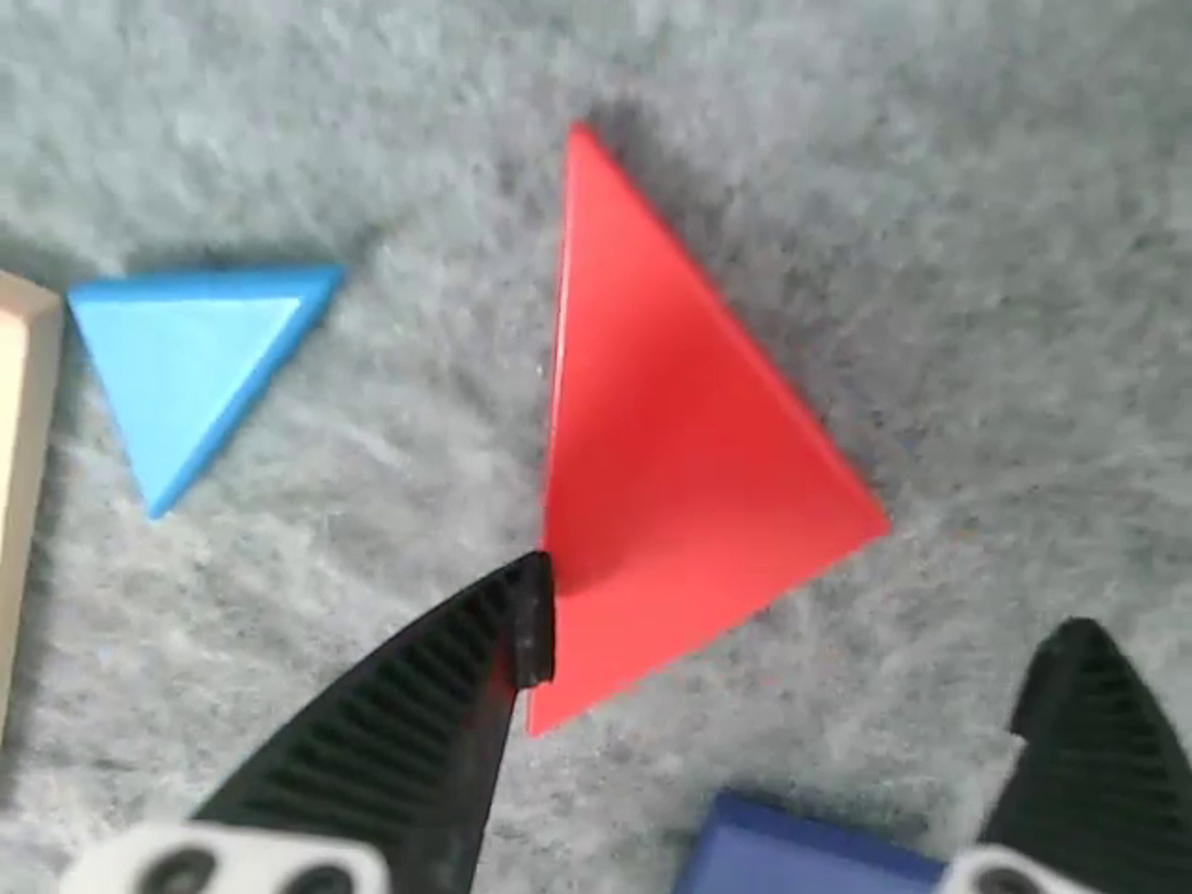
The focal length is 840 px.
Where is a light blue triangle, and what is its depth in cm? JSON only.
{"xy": [189, 356], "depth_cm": 10.8}
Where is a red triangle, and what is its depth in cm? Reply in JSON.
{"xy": [680, 438], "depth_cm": 11.5}
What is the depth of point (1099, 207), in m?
0.106
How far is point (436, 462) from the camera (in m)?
0.126
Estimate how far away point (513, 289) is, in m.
0.113
